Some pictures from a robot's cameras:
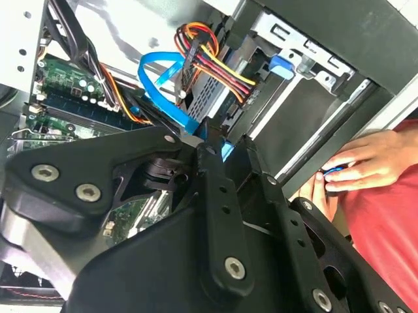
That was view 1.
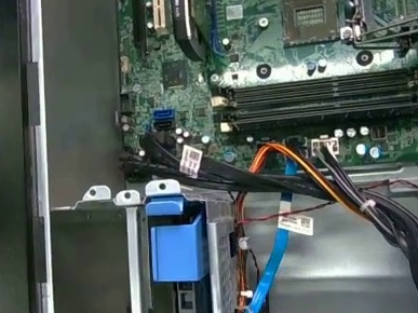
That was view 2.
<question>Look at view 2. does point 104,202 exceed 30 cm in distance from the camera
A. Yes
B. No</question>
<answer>B.</answer>
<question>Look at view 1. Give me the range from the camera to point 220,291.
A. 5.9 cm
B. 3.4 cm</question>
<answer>A.</answer>
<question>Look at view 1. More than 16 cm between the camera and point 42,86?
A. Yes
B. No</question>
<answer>A.</answer>
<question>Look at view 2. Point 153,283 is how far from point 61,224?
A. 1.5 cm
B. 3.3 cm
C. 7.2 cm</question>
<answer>C.</answer>
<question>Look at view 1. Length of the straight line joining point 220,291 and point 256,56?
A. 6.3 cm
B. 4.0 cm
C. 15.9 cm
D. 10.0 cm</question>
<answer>C.</answer>
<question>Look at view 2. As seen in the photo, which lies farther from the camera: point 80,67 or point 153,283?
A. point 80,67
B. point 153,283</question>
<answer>A.</answer>
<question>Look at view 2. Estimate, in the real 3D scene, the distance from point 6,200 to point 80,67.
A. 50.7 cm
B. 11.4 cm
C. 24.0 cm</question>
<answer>B.</answer>
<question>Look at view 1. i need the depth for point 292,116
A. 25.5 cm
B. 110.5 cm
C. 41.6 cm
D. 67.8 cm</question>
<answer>A.</answer>
